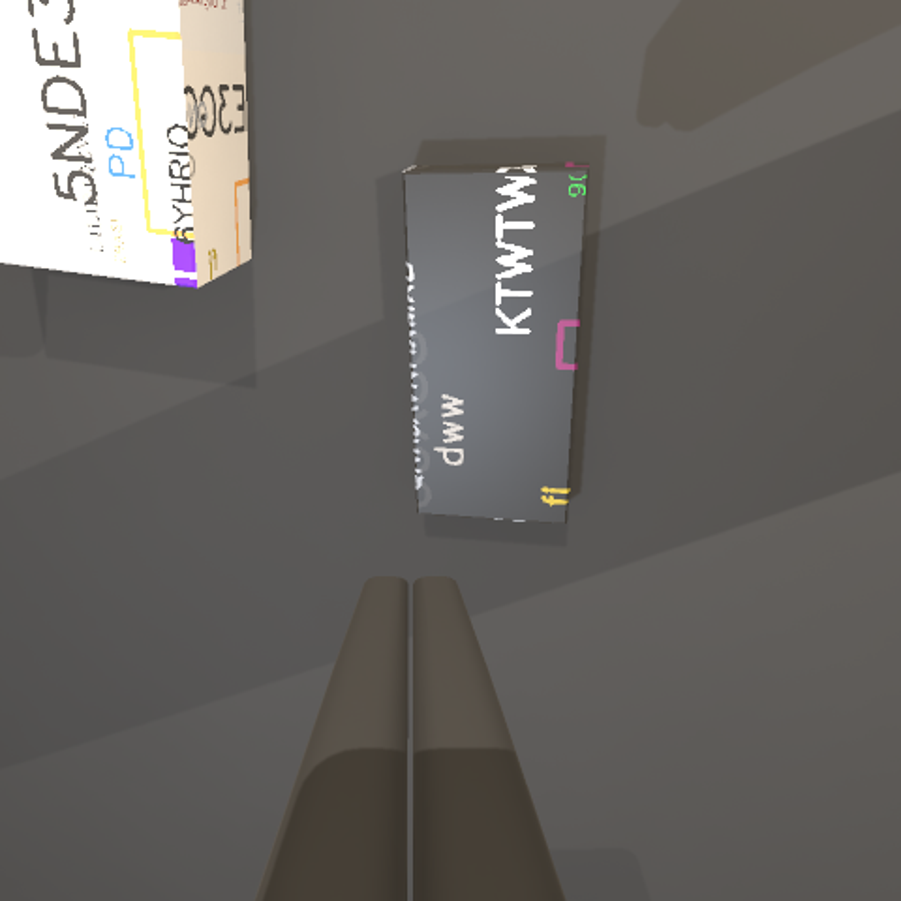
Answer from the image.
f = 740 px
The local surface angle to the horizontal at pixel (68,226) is 0 deg.
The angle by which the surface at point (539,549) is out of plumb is 90 deg.
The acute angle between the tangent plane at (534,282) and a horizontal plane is 0 deg.
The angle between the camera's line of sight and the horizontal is 62 deg.
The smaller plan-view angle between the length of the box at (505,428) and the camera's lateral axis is 89 deg.
